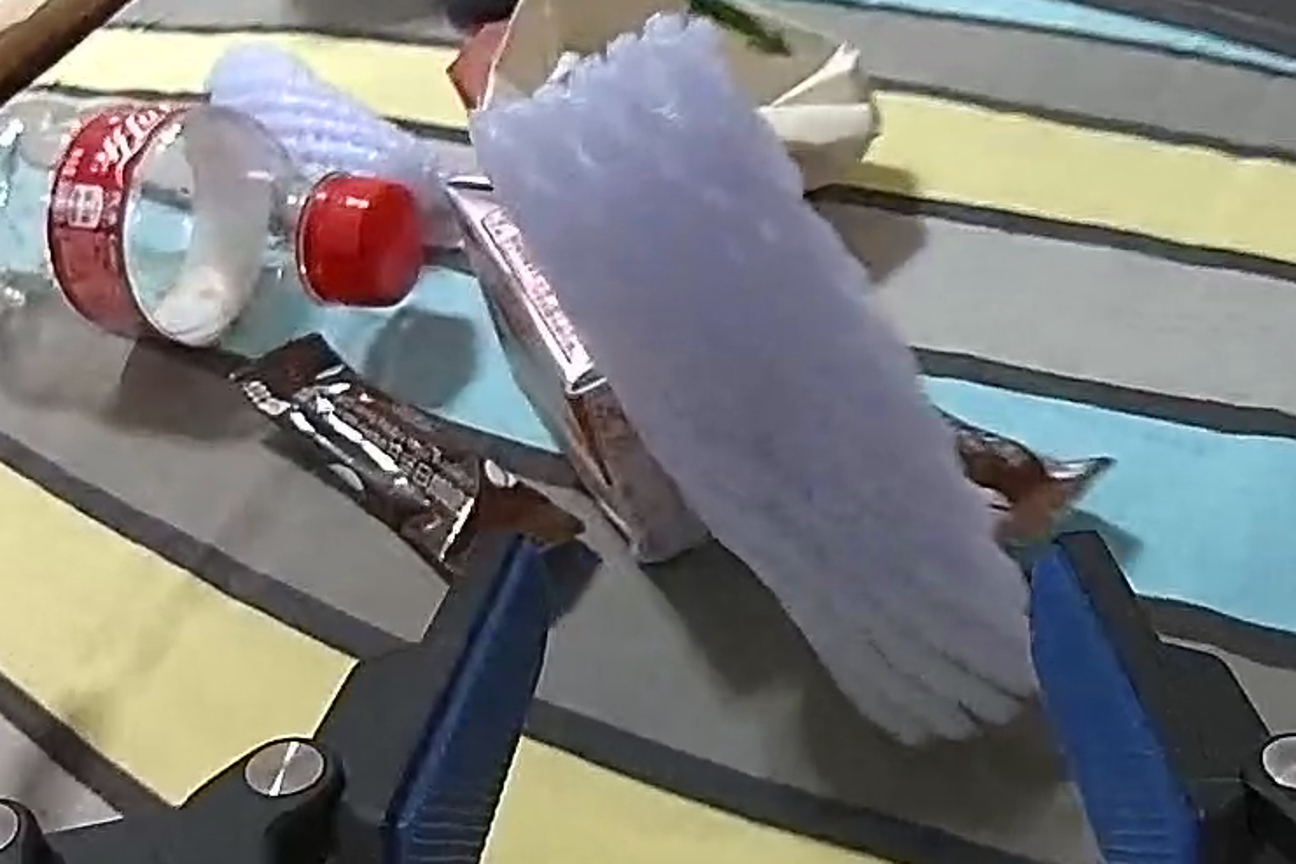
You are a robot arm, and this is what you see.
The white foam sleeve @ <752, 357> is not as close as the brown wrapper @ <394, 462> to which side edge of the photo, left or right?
Left
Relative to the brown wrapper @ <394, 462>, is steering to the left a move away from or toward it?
Toward
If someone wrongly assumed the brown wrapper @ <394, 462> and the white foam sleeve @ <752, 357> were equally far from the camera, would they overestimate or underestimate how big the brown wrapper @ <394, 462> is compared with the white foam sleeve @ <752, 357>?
Underestimate
